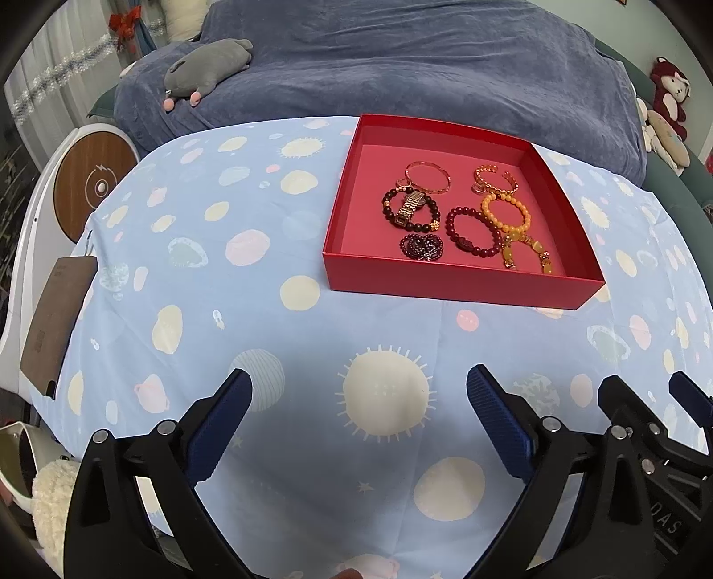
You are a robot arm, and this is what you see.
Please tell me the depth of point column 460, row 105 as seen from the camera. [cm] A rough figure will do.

Approximately 66 cm.

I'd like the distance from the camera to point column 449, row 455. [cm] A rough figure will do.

Roughly 15 cm.

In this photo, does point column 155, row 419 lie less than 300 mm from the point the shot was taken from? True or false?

true

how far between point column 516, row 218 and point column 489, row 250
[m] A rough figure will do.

It's about 0.08 m.

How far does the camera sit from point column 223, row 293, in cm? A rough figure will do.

It's roughly 22 cm from the lens.

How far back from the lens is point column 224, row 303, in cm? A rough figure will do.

It's 22 cm away.

